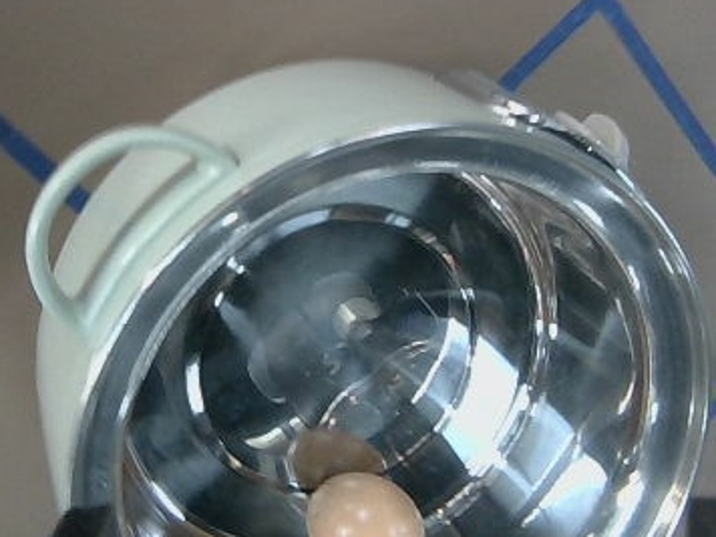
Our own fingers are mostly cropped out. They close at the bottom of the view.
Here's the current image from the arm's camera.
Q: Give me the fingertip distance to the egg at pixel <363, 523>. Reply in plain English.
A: Straight-line range from the fingertips to the egg at pixel <363, 523>: 224 millimetres.
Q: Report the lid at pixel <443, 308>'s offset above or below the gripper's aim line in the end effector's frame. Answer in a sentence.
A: The up/down offset of the lid at pixel <443, 308> from the tool axis, in the tool frame, is 25 millimetres down.
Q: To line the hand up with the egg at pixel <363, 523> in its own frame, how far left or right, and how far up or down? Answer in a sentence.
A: To center the egg at pixel <363, 523> on the tool axis, the gripper moves 4 millimetres right and 98 millimetres down.
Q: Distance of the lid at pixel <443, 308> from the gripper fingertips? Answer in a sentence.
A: The lid at pixel <443, 308> lies roughly 270 millimetres from the fingertips.
